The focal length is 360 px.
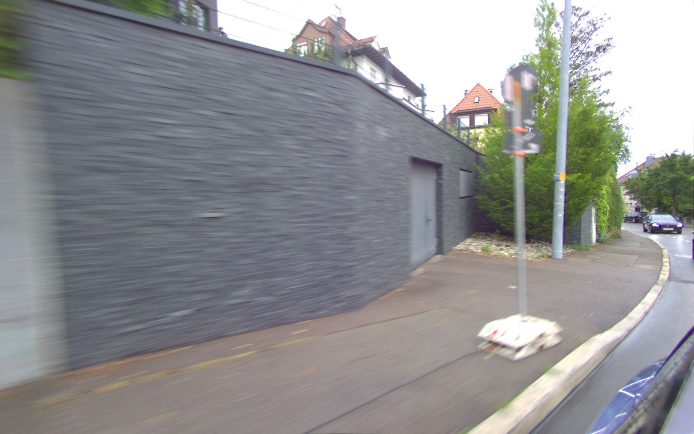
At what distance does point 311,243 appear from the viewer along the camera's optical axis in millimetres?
4202

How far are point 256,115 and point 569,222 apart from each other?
37.8 feet

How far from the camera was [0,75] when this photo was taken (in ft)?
8.69

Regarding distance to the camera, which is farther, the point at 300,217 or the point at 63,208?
the point at 300,217

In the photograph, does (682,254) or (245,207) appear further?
(682,254)

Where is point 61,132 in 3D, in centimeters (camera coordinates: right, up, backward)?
(-213, 59, -273)

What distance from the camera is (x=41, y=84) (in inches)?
105

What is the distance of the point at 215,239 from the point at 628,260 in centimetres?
1194

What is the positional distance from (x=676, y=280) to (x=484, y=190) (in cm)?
623

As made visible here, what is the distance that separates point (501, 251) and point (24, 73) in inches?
410

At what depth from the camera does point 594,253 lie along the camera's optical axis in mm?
11788

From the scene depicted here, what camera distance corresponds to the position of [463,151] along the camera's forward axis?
11896 mm

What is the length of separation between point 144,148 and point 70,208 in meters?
0.71

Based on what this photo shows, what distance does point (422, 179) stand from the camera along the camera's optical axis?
8134mm

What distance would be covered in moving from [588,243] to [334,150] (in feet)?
46.0

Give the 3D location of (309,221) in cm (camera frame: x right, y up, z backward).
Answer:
(-38, -10, -419)

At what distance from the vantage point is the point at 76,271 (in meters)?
2.79

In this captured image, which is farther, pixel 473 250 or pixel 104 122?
pixel 473 250

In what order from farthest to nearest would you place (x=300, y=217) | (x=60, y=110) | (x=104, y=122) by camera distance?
(x=300, y=217)
(x=104, y=122)
(x=60, y=110)

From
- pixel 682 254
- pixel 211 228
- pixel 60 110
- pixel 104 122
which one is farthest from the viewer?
pixel 682 254

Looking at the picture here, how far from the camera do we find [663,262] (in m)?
10.3

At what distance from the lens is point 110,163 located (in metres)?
2.95

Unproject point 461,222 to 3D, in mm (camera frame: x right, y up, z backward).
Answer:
(3840, -302, -11564)
